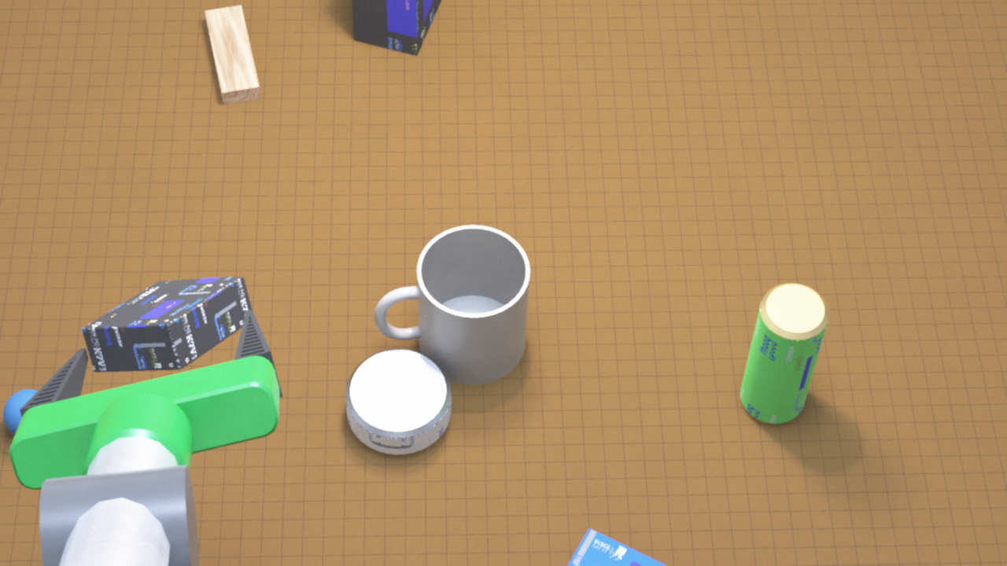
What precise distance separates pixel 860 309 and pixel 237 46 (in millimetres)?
616

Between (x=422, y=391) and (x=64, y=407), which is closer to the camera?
(x=64, y=407)

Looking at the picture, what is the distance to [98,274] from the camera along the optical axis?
5.459 ft

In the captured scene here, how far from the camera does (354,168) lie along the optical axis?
1736 millimetres

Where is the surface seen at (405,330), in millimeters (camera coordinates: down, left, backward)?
(39, 81, -1604)

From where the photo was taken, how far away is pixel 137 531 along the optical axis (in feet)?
2.694

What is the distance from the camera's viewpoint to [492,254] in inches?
63.04

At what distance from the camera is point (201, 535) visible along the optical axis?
1.524 m

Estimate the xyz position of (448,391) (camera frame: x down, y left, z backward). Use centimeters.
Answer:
(8.8, 4.5, -156.5)

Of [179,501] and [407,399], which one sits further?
[407,399]

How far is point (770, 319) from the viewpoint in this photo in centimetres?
149.2

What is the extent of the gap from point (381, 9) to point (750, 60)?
0.348m

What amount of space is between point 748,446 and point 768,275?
0.570ft

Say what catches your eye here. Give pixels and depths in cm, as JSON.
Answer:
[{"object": "box", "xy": [167, 325], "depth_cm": 114.8}, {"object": "mug", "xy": [467, 286], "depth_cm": 164.4}]

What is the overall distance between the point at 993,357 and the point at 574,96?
0.447m

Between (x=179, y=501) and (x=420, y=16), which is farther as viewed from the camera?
(x=420, y=16)

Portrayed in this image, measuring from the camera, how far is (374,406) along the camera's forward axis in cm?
155.4

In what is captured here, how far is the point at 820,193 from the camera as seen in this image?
5.683 ft
